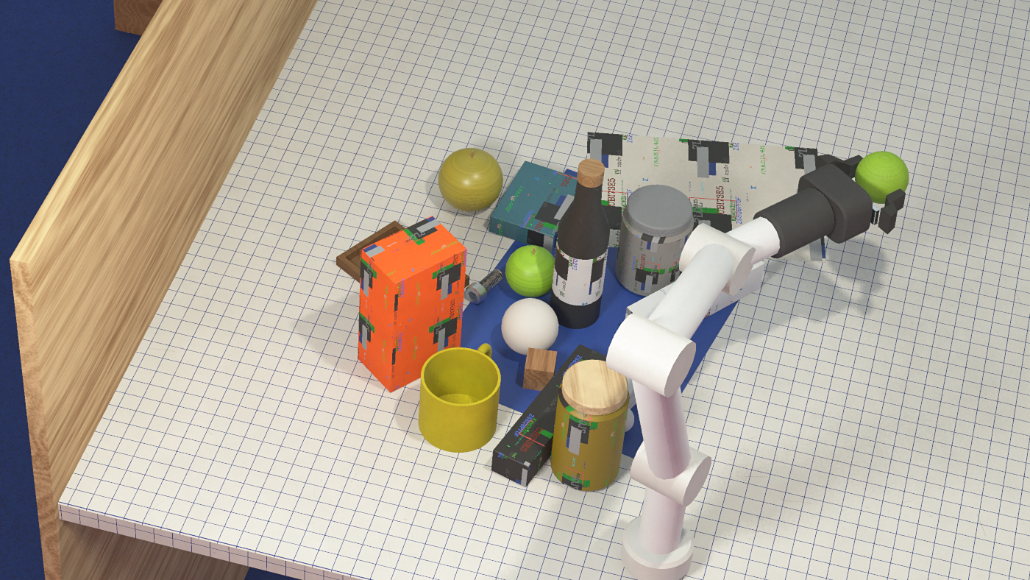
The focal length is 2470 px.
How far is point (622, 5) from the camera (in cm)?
335.9
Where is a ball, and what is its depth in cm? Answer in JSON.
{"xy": [530, 325], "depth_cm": 283.7}
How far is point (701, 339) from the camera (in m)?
2.921
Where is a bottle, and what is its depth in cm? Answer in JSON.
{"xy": [581, 252], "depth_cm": 283.0}
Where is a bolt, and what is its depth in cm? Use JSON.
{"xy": [482, 287], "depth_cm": 292.6}
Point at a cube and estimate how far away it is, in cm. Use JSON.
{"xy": [538, 368], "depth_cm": 282.4}
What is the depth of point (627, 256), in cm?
293.2
